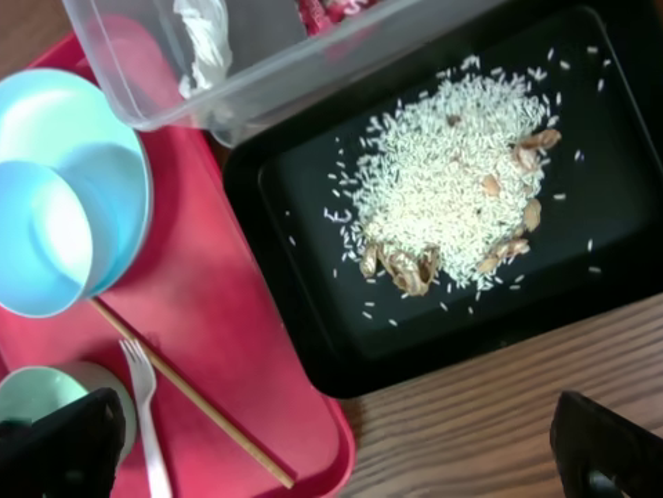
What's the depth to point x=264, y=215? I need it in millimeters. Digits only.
333

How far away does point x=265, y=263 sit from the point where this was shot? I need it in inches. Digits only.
12.5

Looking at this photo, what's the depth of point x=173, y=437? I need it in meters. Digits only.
0.385

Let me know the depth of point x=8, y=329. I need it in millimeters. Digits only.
413

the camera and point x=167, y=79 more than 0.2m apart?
yes

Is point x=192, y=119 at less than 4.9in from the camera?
no

